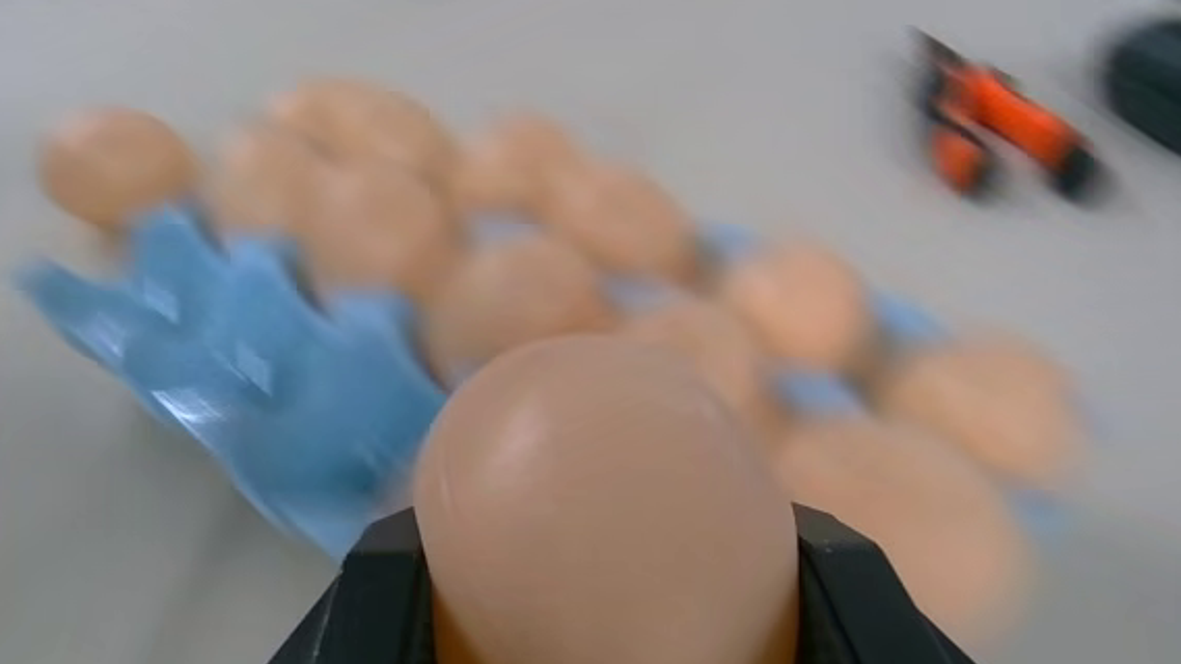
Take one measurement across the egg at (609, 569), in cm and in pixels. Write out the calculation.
True size ≈ 3.3 cm
Edge pixels: (434, 596), (795, 541)
Size in the image = √((795 − 434)² + (596 − 541)²) = 365 px
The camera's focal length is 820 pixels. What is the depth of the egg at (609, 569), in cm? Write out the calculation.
Depth = focal length × true size / size in the image = 820 × 3.3 / 365 = 7.4 cm
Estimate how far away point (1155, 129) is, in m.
0.361
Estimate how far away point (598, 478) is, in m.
0.073
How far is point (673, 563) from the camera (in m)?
0.070
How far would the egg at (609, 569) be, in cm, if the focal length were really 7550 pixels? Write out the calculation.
Depth = focal length × true size / size in the image = 7550 × 3.3 / 365 = 68.3 cm
